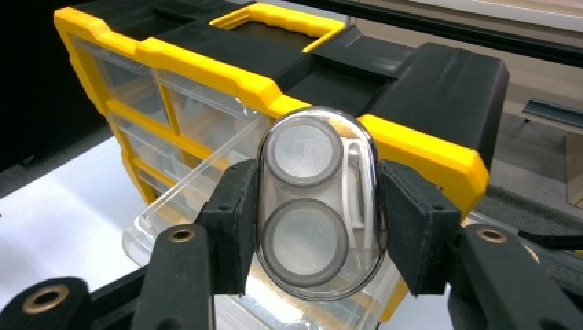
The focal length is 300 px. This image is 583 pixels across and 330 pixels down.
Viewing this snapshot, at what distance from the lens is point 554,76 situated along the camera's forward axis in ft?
3.646

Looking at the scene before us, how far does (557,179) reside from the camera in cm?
143.6

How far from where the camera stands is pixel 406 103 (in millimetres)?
181

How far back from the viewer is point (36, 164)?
1313 millimetres

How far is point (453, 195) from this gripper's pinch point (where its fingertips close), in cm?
8.6

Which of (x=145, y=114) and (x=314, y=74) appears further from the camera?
(x=145, y=114)

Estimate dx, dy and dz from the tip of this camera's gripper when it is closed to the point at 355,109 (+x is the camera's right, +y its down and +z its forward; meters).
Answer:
(0.032, -0.041, 0.076)

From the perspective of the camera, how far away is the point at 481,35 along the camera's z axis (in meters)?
0.867

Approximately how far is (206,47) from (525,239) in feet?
4.713

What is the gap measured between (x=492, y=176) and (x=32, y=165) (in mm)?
2128

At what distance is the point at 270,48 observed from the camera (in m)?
0.234

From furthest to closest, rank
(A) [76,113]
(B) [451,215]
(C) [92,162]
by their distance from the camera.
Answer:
(A) [76,113] → (C) [92,162] → (B) [451,215]

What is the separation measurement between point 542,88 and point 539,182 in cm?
51.6

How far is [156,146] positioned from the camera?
0.338m

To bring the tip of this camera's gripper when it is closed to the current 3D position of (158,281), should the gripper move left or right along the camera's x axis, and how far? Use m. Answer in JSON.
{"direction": "left", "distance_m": 0.033}

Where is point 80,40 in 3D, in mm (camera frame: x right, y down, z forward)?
(-205, -121, 288)

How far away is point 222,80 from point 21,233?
48.5cm

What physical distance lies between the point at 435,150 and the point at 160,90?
23.0 cm

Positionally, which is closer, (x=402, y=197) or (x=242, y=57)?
(x=402, y=197)

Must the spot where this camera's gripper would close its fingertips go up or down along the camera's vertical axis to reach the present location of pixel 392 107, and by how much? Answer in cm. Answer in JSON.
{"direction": "up", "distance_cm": 4.0}

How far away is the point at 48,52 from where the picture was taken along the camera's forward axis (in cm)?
116.8

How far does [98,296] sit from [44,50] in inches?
59.10

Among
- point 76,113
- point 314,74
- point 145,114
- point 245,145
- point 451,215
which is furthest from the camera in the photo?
point 76,113

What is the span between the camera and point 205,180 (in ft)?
0.575

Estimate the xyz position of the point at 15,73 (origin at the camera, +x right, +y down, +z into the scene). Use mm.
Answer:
(-1022, -339, 1104)

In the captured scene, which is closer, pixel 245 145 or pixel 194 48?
pixel 245 145

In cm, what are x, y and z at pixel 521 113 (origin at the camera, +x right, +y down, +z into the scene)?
(96.0, -21.3, 123.3)
